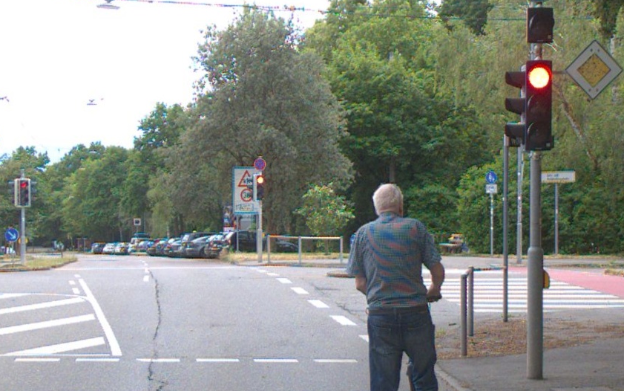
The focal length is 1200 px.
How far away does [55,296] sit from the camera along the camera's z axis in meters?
24.0

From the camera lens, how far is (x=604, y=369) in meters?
12.7

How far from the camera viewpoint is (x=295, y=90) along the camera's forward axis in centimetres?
5158

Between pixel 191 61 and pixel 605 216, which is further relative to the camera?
pixel 191 61

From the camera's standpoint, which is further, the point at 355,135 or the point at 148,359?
the point at 355,135

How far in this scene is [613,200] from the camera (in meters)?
43.3

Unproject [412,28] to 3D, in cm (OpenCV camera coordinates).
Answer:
(661, -1039, 7877)

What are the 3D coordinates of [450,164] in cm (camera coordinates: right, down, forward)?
(847, -180, 7305)

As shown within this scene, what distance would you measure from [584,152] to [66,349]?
32.1m

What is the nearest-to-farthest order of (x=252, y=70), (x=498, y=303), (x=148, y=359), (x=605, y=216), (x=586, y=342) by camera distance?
(x=148, y=359), (x=586, y=342), (x=498, y=303), (x=605, y=216), (x=252, y=70)

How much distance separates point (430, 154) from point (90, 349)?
47.0m

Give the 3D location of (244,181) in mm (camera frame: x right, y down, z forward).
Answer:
(-3007, -576, 53641)

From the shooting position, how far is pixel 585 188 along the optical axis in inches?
1754

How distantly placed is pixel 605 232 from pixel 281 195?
14999 millimetres

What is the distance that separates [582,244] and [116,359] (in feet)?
105

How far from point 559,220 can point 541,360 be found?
3006 centimetres

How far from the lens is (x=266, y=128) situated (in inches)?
2008

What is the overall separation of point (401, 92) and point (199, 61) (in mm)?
11976

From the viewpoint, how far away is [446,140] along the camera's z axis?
61109mm

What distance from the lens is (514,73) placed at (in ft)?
147

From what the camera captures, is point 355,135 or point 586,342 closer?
point 586,342

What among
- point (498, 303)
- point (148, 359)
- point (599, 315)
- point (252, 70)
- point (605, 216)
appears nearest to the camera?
point (148, 359)

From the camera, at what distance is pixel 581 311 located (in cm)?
2168
